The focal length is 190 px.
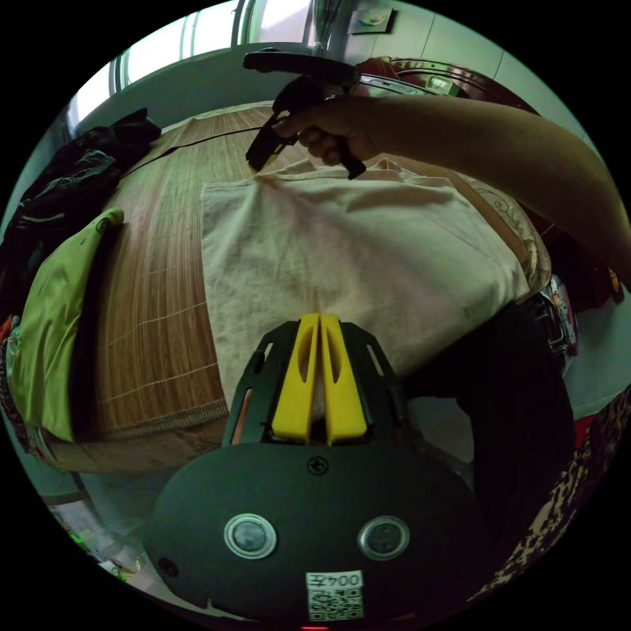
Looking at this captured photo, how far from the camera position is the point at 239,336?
0.20 m

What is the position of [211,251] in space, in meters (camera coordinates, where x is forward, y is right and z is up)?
(0.241, -0.163, 0.108)

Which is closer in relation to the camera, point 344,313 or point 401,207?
point 344,313

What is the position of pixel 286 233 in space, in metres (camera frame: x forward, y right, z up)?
(0.265, -0.050, 0.137)

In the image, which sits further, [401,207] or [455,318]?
[401,207]

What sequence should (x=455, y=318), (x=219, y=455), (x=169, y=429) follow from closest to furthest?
(x=219, y=455)
(x=169, y=429)
(x=455, y=318)

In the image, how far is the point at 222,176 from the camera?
34.3cm

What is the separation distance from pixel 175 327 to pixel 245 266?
5.03 inches

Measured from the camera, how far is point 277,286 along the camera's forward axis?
230 mm

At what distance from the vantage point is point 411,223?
0.31 meters

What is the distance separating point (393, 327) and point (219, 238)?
0.29 meters

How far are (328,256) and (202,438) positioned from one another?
0.29 meters

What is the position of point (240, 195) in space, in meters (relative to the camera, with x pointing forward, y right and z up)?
(0.293, -0.154, 0.248)

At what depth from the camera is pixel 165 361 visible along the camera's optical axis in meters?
0.19

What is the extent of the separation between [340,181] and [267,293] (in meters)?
0.32

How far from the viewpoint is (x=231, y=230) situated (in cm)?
25.8

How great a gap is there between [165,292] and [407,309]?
1.157ft

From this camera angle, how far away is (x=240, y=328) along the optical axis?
206 millimetres

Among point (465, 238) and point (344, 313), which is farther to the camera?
point (465, 238)

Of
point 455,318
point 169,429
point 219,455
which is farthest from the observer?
point 455,318

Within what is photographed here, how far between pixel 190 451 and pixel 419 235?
0.50 meters

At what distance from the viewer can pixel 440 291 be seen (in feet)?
0.83

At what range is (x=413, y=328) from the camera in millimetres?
227
